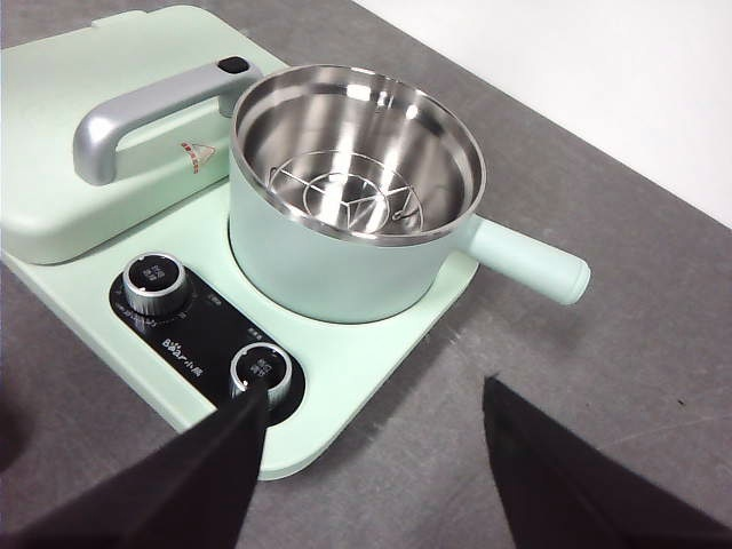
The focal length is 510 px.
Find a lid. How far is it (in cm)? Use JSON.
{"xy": [57, 216], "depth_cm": 29.2}
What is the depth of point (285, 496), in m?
0.313
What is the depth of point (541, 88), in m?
0.657
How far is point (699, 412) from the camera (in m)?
0.429
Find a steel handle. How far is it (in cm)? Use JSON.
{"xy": [224, 79], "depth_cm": 34.1}
